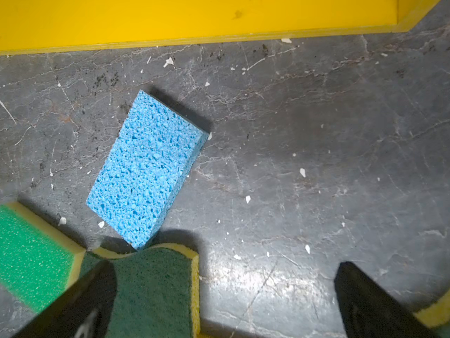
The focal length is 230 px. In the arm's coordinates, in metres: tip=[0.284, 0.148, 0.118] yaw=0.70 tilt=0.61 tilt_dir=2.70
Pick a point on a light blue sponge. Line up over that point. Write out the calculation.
Light blue sponge: at (158, 144)
Where the gripper would land: (260, 211)
Offset right in the picture ~ -0.090 m
Offset up in the picture ~ 0.053 m
Picture right, in the arm's axes = (cos(yaw), sin(yaw)) = (cos(0.70), sin(0.70)) = (0.765, 0.644)
Picture up, in the arm's axes = (-sin(yaw), cos(yaw)) = (-0.644, 0.765)
Move = offset right * picture right + offset up * picture up = -0.090 * (0.765, 0.644) + 0.053 * (-0.644, 0.765) = (-0.103, -0.017) m
New position = tip + move = (0.284, 0.148) + (-0.103, -0.017) = (0.181, 0.131) m
Length of the move = sqrt((-0.103)**2 + (-0.017)**2) = 0.104 m
Lined up already (within 0.02 m)? 0.104 >= 0.02, so no
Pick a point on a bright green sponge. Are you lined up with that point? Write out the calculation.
Bright green sponge: at (33, 258)
Where the gripper would land: (260, 211)
Offset right in the picture ~ -0.230 m
Offset up in the picture ~ -0.053 m
Picture right, in the arm's axes = (cos(yaw), sin(yaw)) = (cos(0.70), sin(0.70)) = (0.765, 0.644)
Picture up, in the arm's axes = (-sin(yaw), cos(yaw)) = (-0.644, 0.765)
Move = offset right * picture right + offset up * picture up = -0.230 * (0.765, 0.644) + (-0.053) * (-0.644, 0.765) = (-0.142, -0.189) m
New position = tip + move = (0.284, 0.148) + (-0.142, -0.189) = (0.142, -0.041) m
Length of the move = sqrt((-0.142)**2 + (-0.189)**2) = 0.236 m
Lined up (within 0.02 m)? 0.236 >= 0.02, so no
